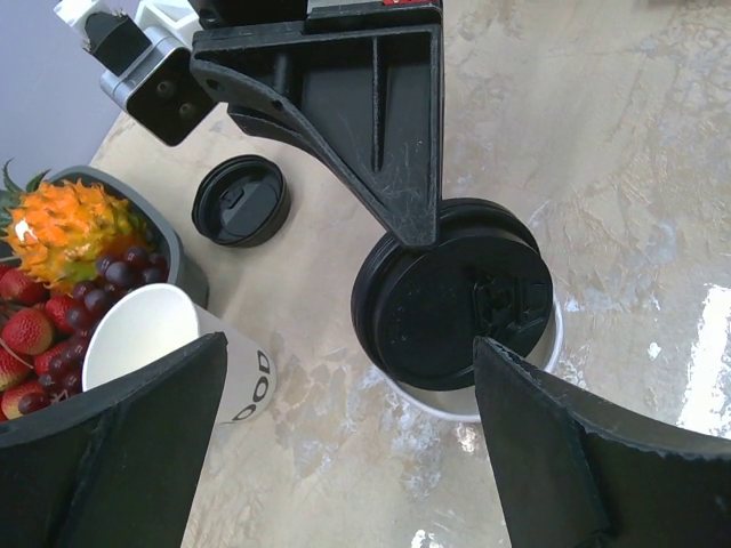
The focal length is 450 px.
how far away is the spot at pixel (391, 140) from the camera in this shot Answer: I'd estimate 17.1 cm.
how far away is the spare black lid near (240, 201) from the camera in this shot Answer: I'd estimate 41.7 cm.
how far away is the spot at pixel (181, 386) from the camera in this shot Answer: I'd estimate 11.2 cm.
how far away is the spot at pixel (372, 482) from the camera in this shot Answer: I'd estimate 30.0 cm.
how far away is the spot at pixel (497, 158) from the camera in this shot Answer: I'd estimate 36.2 cm.
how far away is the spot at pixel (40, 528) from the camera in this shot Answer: I'd estimate 6.5 cm.
